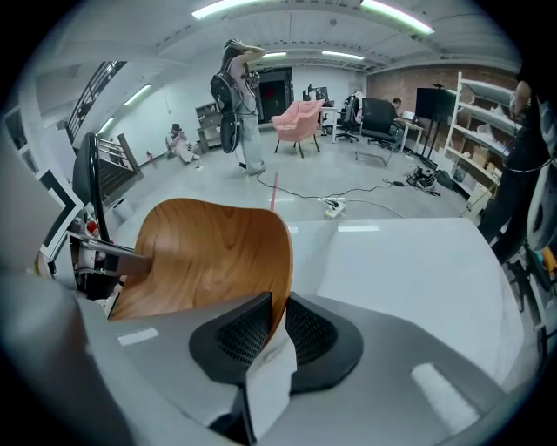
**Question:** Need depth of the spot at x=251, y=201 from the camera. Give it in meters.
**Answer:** about 1.122 meters

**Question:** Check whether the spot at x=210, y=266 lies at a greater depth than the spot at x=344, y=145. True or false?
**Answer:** false

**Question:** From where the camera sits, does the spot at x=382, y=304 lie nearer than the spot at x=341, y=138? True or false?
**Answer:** true

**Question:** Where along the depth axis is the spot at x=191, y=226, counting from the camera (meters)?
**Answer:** about 0.173 meters

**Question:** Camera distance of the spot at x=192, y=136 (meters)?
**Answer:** about 2.927 meters

